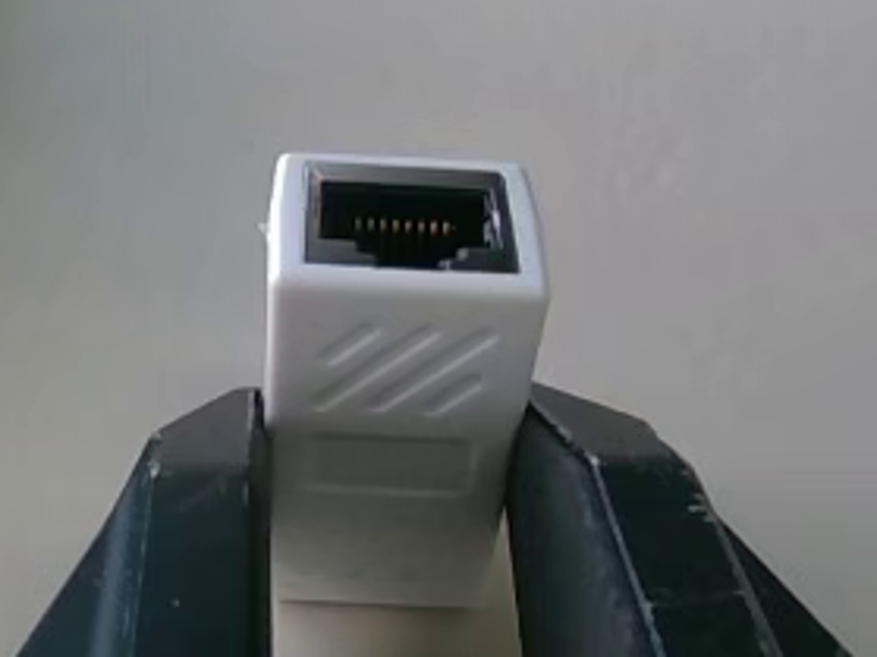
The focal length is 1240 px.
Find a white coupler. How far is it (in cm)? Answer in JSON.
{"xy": [394, 363], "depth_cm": 8.9}
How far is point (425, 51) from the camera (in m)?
0.180
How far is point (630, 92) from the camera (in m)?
0.173
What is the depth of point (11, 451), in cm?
12.2
